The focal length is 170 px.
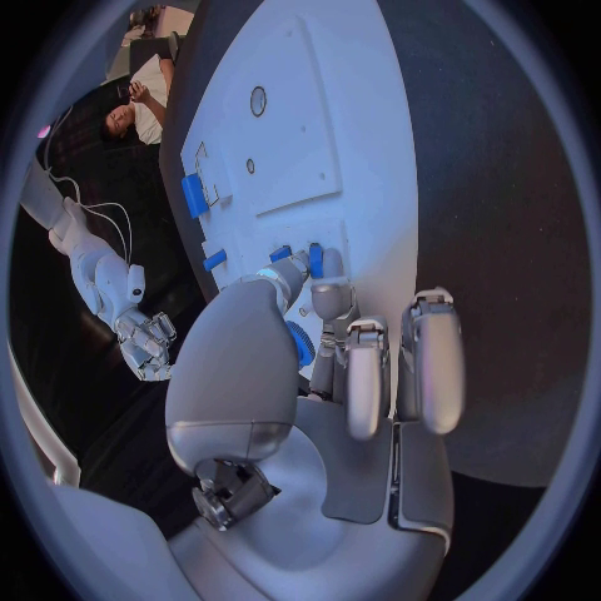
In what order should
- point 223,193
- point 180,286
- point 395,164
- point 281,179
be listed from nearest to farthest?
point 395,164
point 281,179
point 223,193
point 180,286

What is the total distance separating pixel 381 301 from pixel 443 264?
0.06m

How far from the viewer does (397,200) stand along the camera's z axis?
0.09 metres

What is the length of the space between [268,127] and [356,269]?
0.407 ft

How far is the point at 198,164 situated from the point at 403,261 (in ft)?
0.93

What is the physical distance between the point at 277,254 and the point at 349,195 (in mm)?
77

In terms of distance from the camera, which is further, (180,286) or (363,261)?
(180,286)

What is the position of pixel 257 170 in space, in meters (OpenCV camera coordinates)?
(-0.045, -0.101, 0.144)

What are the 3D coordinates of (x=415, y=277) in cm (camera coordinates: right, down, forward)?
(8.0, -1.3, 10.7)

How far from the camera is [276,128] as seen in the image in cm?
11.1

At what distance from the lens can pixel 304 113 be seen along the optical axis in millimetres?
93

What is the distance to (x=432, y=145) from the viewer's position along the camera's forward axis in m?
0.06

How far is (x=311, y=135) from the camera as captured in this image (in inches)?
3.93

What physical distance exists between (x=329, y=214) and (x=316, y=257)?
1.17 inches

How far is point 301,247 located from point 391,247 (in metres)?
0.08

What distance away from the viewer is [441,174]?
6.9 centimetres

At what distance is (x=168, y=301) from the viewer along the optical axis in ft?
3.28

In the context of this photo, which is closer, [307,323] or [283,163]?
[283,163]

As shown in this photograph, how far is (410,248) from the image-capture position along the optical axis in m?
0.10

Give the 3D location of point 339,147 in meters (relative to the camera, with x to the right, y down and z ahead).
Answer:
(0.025, -0.084, 0.098)

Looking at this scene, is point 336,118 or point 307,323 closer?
point 336,118

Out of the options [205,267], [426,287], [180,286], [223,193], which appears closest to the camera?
[426,287]

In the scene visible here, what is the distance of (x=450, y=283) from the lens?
0.09 metres
